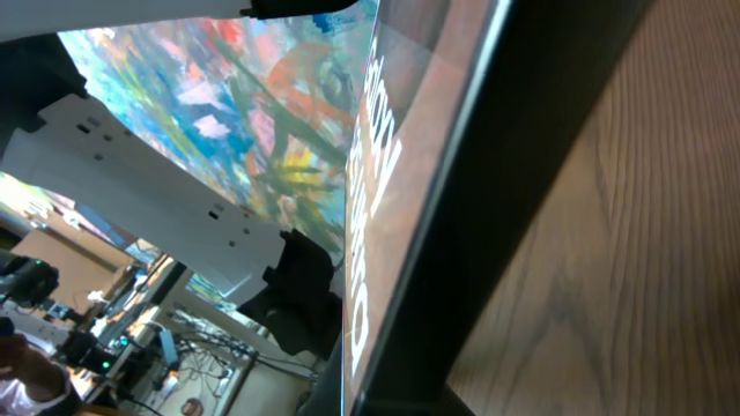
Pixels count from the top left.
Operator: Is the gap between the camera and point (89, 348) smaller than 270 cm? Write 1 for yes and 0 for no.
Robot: 1
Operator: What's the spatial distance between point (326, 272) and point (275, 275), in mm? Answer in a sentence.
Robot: In the real scene, point (326, 272) and point (275, 275) are separated by 56 mm, point to point.
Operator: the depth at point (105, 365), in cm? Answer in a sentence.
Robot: Point (105, 365) lies at roughly 114 cm from the camera.
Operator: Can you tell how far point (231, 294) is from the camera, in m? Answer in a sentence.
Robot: The estimated depth of point (231, 294) from the camera is 0.31 m.
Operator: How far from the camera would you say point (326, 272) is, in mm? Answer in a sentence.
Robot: Relative to the camera, point (326, 272) sits at a depth of 361 mm.
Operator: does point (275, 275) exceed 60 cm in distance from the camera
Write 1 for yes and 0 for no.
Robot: 0
